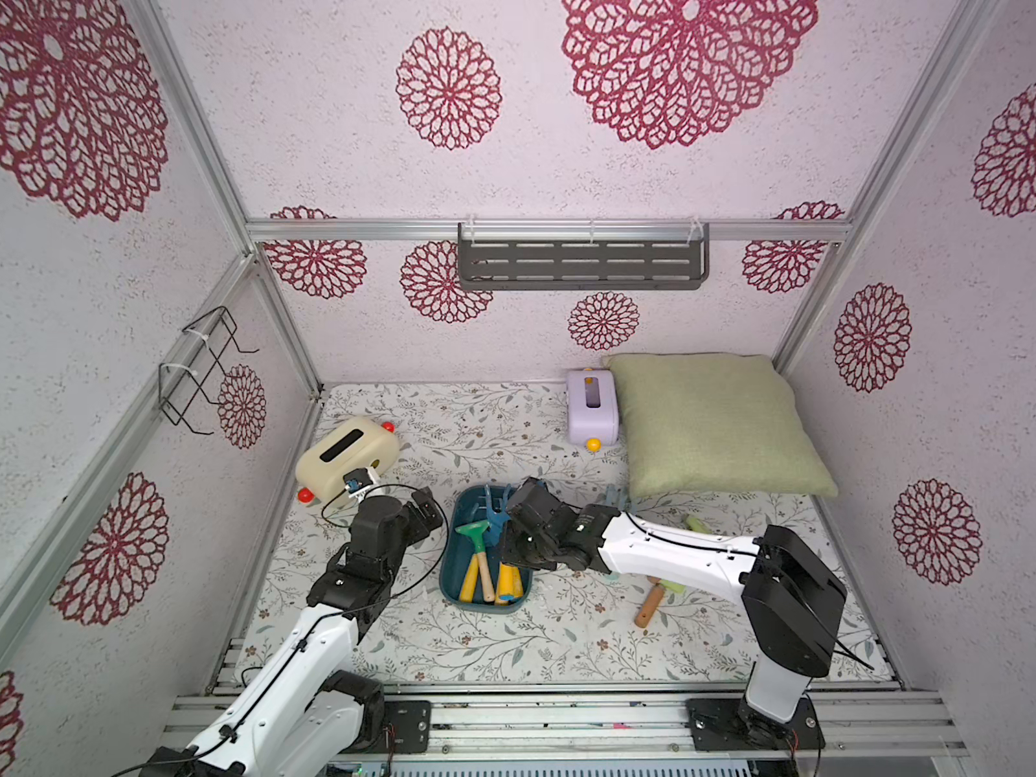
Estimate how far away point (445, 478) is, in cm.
106.3
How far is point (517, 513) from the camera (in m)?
0.671
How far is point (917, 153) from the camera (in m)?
0.823
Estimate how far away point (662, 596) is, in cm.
88.6
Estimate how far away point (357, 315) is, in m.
1.116
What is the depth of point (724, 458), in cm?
95.3
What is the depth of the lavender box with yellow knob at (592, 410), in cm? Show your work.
Endpoints: (565, 410), (619, 410)
Actual span ≈ 11.9 cm
Span in the image = 619 - 565 = 54 px
Focal length ≈ 480 px
Depth = focal length × actual span / span in the image = 480 × 11.9 / 54 = 105.8 cm
